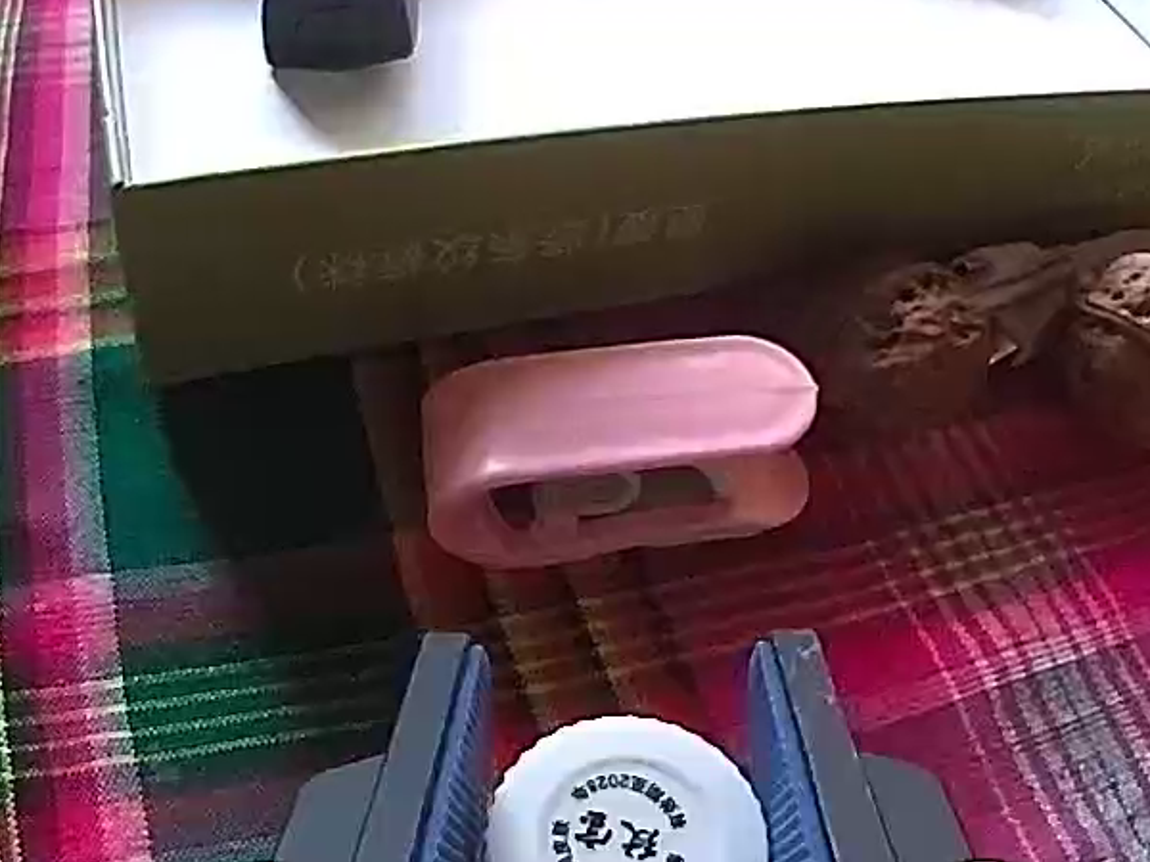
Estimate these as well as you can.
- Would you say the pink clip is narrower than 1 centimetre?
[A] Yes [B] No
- [B]
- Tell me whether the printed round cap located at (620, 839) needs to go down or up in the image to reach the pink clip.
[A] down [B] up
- [B]
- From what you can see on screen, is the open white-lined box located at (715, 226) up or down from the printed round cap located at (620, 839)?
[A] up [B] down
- [A]
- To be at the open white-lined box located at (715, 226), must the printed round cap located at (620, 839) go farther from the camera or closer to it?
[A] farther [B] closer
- [A]
